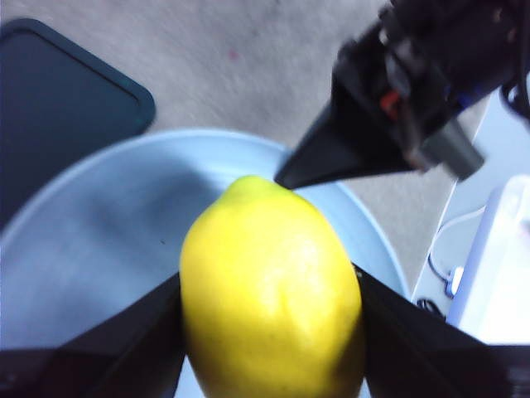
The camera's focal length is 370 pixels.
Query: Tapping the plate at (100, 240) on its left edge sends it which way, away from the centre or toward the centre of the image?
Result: toward the centre
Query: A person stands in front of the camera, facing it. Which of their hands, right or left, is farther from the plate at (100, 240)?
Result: left
